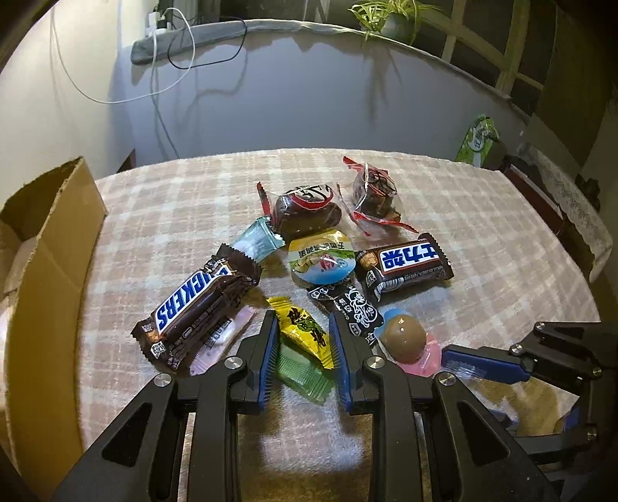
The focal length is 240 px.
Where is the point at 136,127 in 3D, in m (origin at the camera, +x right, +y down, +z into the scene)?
(-0.476, -0.365, 0.471)

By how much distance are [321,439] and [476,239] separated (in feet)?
0.745

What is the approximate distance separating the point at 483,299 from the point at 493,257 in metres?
0.065

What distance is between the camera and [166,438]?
1.76 inches

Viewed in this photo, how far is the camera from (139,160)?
55.2cm

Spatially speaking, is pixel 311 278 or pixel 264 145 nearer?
pixel 311 278

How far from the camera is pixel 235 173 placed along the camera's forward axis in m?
0.215

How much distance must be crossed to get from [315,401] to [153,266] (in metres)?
0.134

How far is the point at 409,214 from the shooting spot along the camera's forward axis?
0.677ft

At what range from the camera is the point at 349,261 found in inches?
5.53

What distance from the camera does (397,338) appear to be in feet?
0.388

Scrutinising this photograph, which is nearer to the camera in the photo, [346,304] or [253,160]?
[346,304]

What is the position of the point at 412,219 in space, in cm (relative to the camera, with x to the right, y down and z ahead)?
(9.9, -3.5, 20.2)

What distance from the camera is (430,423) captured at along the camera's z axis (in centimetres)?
5.8

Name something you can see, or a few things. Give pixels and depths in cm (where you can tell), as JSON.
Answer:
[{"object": "pink wrapper", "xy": [220, 340], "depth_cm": 11.6}, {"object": "checked cloth", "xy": [174, 201], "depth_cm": 18.3}, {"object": "cardboard box", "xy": [46, 247]}, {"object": "green wrapper", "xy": [301, 373], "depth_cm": 10.9}, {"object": "yellow candy", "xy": [305, 328], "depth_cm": 11.7}]

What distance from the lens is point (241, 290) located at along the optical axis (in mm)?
127

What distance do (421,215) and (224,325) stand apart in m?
0.195
